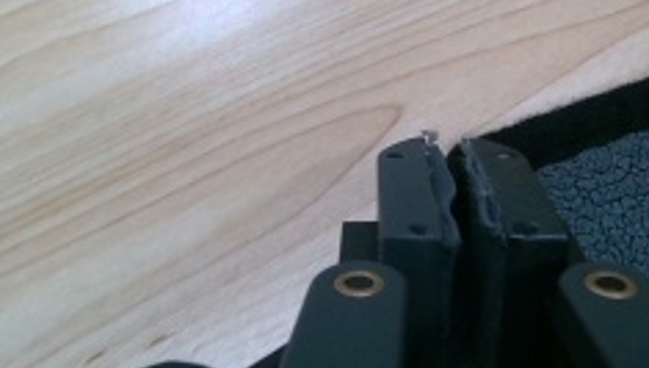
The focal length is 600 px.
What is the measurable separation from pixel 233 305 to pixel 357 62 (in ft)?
0.198

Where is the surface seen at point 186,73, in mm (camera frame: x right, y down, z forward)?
(-30, -25, 137)

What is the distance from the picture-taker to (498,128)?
0.120 m

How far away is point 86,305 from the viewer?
0.114m

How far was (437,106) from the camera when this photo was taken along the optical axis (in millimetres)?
130

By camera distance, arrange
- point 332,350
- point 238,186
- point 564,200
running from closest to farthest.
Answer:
point 332,350
point 564,200
point 238,186

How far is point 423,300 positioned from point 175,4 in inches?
3.99

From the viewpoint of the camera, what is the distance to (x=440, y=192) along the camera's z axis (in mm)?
91

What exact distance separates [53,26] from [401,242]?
0.354 ft

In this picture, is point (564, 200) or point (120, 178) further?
point (120, 178)

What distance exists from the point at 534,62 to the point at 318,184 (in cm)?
5.8

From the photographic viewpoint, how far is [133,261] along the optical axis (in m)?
0.117

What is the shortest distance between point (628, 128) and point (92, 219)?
106 mm

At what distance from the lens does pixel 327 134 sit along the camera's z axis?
0.420 ft

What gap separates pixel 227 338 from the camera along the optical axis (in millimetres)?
110

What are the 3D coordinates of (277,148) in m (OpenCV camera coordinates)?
(-0.009, -0.007, 0.127)

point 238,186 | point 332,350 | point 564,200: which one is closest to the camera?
point 332,350

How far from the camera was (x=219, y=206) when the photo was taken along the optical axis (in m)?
0.122

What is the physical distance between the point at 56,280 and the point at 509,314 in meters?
0.084

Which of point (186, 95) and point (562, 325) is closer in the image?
point (562, 325)

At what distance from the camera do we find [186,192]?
0.123 metres

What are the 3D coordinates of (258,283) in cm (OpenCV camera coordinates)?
(-1.2, 1.9, 11.4)

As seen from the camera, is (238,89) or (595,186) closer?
(595,186)
